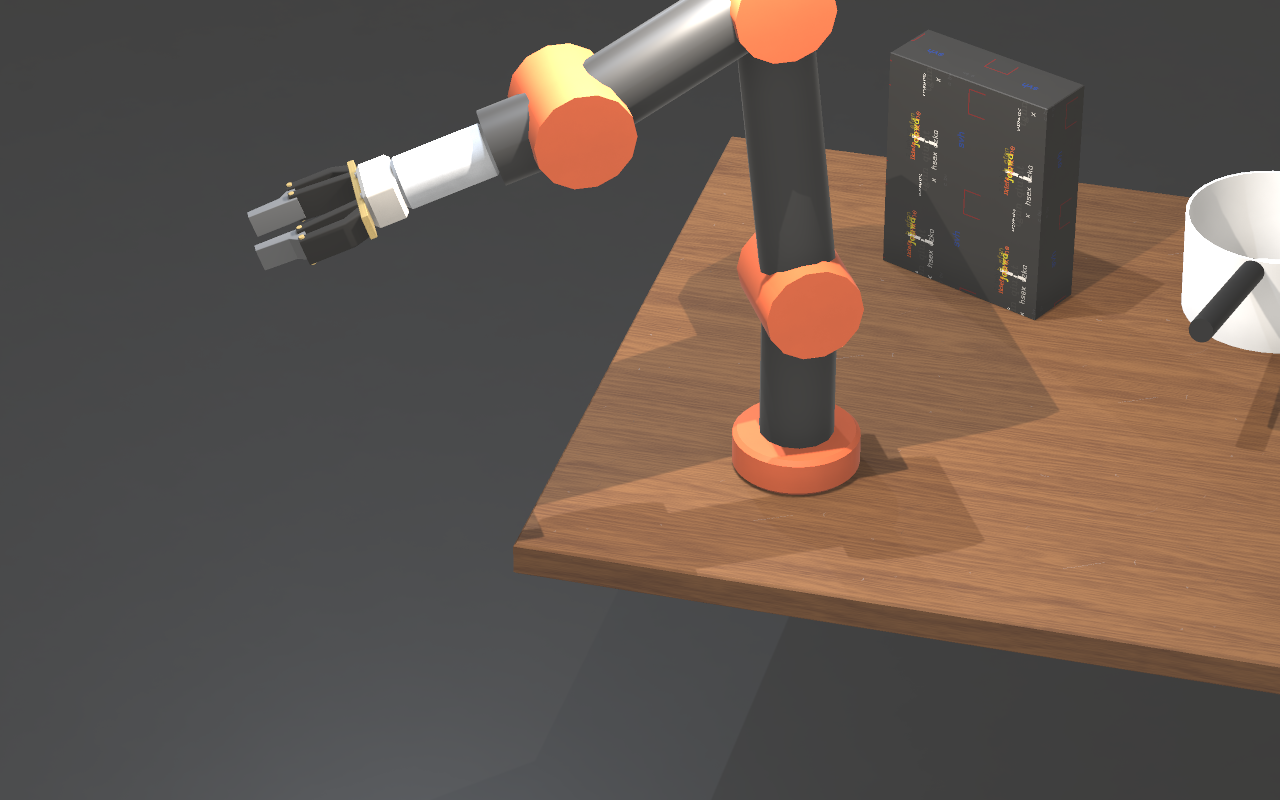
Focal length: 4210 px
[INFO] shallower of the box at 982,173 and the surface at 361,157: the box at 982,173
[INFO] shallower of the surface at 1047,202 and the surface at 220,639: the surface at 1047,202
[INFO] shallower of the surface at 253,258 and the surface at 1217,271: the surface at 1217,271
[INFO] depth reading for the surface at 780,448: 11.8 feet
